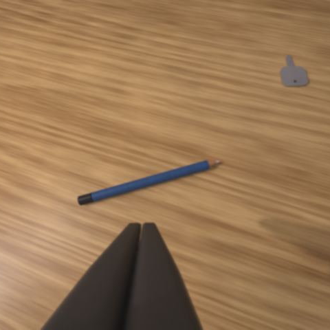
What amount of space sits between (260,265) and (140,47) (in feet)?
0.94

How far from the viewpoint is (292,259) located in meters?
0.21

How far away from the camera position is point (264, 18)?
0.32 m

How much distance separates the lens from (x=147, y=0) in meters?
0.34

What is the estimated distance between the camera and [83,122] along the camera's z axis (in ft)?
0.88

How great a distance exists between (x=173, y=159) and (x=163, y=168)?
0.047ft

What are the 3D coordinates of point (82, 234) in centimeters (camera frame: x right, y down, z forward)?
(-8.0, 6.8, 22.3)

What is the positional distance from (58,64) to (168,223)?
0.25 m

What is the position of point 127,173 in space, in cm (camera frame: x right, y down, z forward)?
(-4.1, 0.8, 24.5)

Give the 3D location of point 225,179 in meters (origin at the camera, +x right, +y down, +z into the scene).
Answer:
(0.061, 0.014, 0.239)

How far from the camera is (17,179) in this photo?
0.25 metres

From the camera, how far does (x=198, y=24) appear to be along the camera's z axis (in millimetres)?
319

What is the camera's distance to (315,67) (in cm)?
28.4

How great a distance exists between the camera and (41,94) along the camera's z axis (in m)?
0.29

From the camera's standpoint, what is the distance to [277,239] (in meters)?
0.22

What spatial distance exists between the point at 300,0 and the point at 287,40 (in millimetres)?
79
